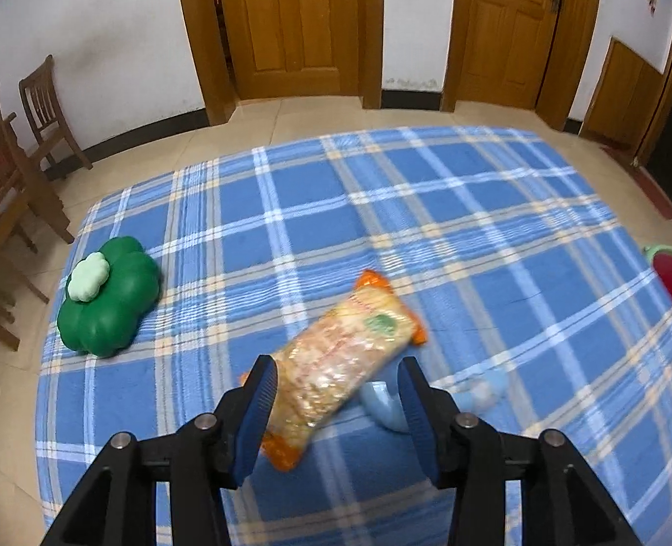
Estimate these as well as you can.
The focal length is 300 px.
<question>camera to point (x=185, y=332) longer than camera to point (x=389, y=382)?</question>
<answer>Yes.</answer>
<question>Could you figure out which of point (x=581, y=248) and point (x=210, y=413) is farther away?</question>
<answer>Ranking point (x=581, y=248) and point (x=210, y=413) by depth, the farther comes out as point (x=581, y=248).</answer>
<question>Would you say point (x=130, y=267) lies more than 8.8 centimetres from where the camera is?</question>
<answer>Yes.</answer>
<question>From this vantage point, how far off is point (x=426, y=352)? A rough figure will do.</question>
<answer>The distance from the camera to point (x=426, y=352) is 15 centimetres.</answer>
